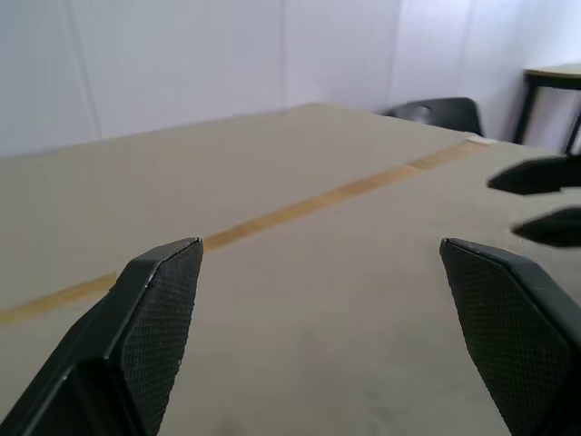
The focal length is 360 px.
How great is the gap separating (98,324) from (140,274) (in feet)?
0.042

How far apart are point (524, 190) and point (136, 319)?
11.24 inches

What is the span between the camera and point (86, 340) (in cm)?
5.8

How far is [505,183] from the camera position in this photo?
0.265 metres

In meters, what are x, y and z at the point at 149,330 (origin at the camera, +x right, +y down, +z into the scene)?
(-0.026, 0.021, 0.066)

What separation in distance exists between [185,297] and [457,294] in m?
0.071

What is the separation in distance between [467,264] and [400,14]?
3.228ft

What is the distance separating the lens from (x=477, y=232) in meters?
0.303

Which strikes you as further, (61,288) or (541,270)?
(61,288)

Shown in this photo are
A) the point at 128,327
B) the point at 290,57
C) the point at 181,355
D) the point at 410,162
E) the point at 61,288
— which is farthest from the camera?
the point at 290,57

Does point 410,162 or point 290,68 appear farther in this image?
point 290,68

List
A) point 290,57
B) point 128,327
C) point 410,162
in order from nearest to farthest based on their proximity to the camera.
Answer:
point 128,327, point 410,162, point 290,57

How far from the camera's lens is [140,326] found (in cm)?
6.3

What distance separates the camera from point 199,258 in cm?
10.1

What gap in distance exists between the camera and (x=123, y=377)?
5.8 centimetres

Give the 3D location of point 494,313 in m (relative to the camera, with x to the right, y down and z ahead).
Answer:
(0.045, 0.021, 0.076)

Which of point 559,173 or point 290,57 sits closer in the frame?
point 559,173

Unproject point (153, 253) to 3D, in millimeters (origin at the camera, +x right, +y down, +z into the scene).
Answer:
(-31, 8, 82)

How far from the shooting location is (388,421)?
0.145 m

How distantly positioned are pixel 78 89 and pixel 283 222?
42.8 centimetres

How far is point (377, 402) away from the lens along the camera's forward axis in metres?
0.153

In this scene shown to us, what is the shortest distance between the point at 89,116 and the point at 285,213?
1.357 feet

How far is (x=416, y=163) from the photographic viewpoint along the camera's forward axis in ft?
1.519
